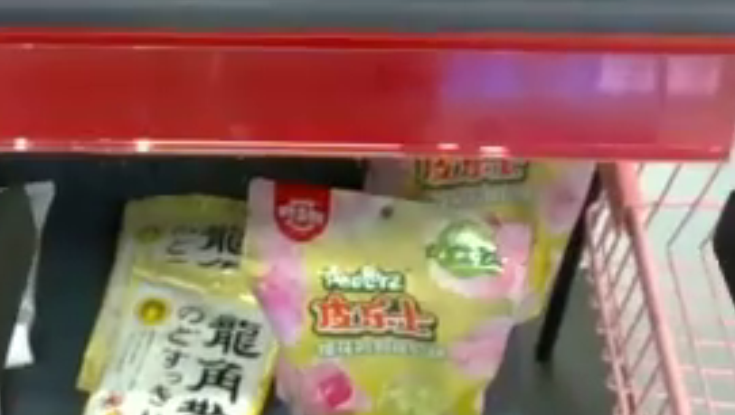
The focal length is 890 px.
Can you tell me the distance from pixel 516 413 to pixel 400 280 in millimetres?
188

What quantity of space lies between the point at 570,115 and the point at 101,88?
15.0 cm

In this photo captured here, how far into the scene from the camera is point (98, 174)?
0.748m

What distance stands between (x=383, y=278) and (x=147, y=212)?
288 mm

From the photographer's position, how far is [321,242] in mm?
539

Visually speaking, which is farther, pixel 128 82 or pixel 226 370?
pixel 226 370

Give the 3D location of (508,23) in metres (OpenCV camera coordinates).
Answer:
(0.042, -0.056, 0.280)

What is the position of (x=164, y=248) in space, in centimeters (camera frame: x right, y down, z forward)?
(-16.7, 3.4, 71.1)

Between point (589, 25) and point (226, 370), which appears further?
point (226, 370)

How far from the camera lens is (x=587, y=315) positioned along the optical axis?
4.109 feet

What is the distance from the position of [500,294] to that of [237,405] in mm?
219

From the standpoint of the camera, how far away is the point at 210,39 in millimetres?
278

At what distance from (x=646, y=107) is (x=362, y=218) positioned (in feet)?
0.865

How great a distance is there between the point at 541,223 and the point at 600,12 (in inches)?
14.95

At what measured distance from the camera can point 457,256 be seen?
521mm

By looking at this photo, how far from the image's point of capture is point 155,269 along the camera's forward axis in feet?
2.267

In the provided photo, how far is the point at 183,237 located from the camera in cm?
72.3

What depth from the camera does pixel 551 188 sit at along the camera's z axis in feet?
2.095

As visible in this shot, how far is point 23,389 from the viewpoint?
648 millimetres

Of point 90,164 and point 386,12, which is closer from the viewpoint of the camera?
point 386,12

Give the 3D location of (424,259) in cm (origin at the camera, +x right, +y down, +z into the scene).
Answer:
(3.2, 3.1, 52.6)
